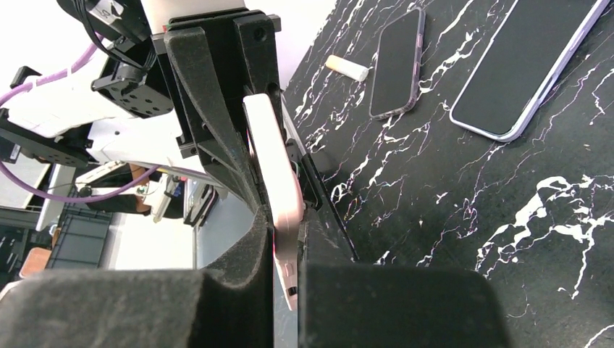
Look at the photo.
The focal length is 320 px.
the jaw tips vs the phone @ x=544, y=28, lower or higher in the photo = lower
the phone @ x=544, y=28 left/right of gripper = right
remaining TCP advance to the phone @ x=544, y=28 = 19 centimeters
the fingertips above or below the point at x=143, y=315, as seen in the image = above
